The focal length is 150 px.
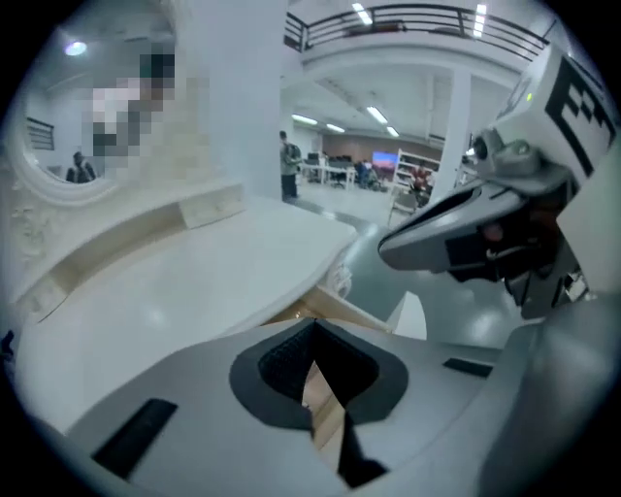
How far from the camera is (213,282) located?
0.743 ft

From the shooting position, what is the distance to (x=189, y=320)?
16.3cm

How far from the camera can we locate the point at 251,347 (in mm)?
61

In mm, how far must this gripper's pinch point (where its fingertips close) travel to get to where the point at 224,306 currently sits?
170

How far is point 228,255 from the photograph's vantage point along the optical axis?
289 mm

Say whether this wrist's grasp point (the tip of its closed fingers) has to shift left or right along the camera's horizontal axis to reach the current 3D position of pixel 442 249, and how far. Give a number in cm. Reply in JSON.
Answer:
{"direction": "right", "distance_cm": 7.0}

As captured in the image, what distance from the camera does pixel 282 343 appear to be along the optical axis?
2.74 inches

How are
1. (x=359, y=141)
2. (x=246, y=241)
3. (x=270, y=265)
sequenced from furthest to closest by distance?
(x=359, y=141)
(x=246, y=241)
(x=270, y=265)

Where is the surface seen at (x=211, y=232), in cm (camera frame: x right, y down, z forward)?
(-27.9, -3.7, 35.2)

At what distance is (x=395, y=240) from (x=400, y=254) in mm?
12

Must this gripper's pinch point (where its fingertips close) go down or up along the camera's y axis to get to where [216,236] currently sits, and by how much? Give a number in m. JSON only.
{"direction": "up", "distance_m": 0.078}

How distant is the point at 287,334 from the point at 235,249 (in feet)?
0.928

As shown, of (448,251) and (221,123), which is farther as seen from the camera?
(221,123)

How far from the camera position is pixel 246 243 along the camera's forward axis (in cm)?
33.0

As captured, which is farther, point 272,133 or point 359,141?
point 359,141

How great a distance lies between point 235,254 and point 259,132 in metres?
0.541

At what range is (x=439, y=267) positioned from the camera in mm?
78

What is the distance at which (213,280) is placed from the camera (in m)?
0.232

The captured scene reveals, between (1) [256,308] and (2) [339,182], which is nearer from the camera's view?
(1) [256,308]

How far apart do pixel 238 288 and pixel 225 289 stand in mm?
23

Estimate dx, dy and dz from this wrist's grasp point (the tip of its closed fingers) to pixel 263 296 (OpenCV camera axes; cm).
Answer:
(-8.6, 2.6, 10.6)

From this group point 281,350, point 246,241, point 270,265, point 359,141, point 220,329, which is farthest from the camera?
point 359,141

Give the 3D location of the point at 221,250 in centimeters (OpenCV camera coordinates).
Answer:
(-20.8, 1.1, 30.1)

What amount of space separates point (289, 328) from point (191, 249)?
1.140 feet

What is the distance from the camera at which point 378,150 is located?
4.837 metres

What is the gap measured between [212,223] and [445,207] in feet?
1.635

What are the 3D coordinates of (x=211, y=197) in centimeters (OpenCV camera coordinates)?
(-27.5, -13.0, 33.7)
